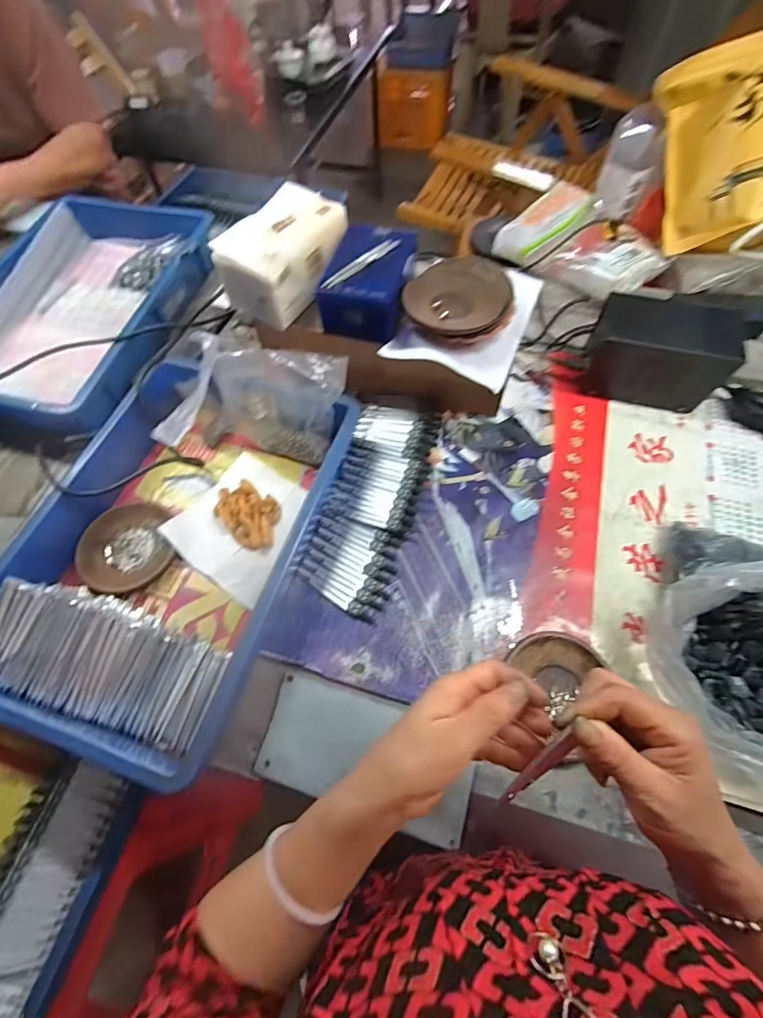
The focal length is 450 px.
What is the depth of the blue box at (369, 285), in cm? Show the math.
Edges: (378, 226), (351, 338)
Actual span: about 14.4 cm
Span in pixels = sqrt((378 - 351)^2 + (338 - 226)^2) = 115 px
Distance from the camera = focal length * actual span / span in pixels = 450 * 14.4 / 115 = 56.3 cm
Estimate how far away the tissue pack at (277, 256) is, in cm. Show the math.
Edges: (302, 185), (240, 315)
Actual span: about 18.1 cm
Span in pixels = sqrt((302 - 240)^2 + (315 - 185)^2) = 144 px
Distance from the camera = focal length * actual span / span in pixels = 450 * 18.1 / 144 = 56.6 cm
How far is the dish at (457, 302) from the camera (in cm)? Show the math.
Edges: (401, 298), (514, 298)
Actual span: about 14.0 cm
Span in pixels = 514 - 401 = 113 px
Distance from the camera = focal length * actual span / span in pixels = 450 * 14.0 / 113 = 55.8 cm
